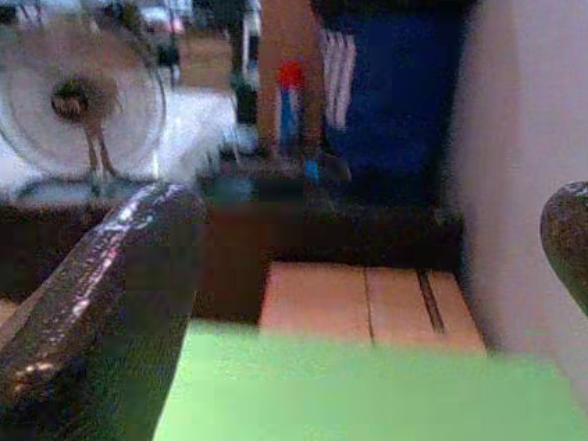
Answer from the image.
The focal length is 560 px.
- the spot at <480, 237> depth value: 909 mm
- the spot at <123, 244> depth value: 78 mm
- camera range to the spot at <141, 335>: 76 mm
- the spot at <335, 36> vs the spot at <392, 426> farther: the spot at <335, 36>
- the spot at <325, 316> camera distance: 869 mm
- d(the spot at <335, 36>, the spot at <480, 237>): 491 mm
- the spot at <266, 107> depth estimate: 1241 mm
